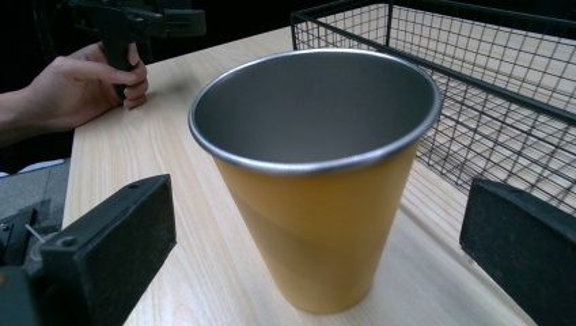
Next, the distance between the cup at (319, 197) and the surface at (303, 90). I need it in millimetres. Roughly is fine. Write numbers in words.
Seventy-seven millimetres.
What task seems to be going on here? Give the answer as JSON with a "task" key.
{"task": "positioning the open gripper around the yellow object, apparently to grasp it"}
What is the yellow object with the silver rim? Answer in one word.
Cup
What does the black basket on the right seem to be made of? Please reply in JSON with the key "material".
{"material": "metal wire"}
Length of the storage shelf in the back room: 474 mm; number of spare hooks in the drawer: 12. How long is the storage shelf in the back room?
The storage shelf in the back room is 474 mm long.
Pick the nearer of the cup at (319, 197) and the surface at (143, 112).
The cup at (319, 197).
